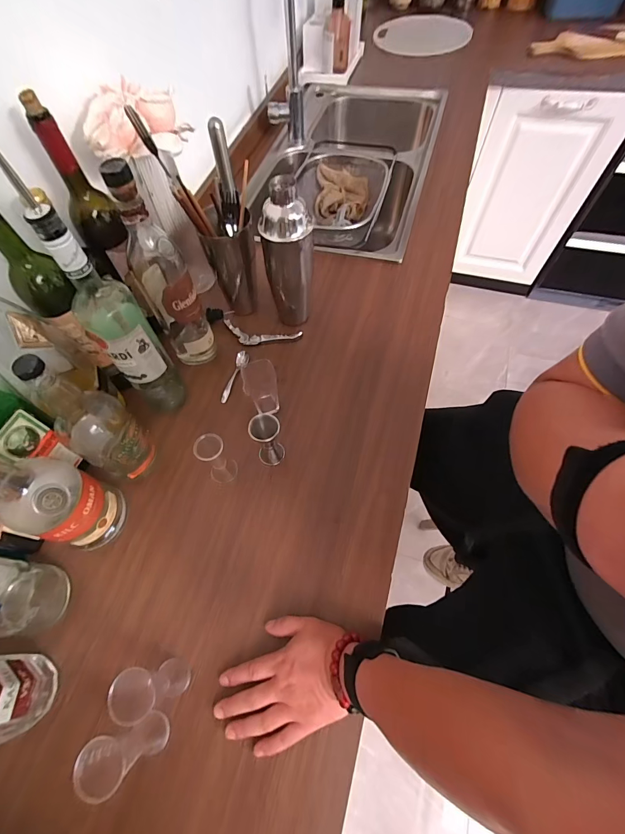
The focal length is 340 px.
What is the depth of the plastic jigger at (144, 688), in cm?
37.1
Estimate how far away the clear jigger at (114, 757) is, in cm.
34.9
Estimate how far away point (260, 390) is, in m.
0.516
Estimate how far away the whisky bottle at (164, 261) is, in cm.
50.8
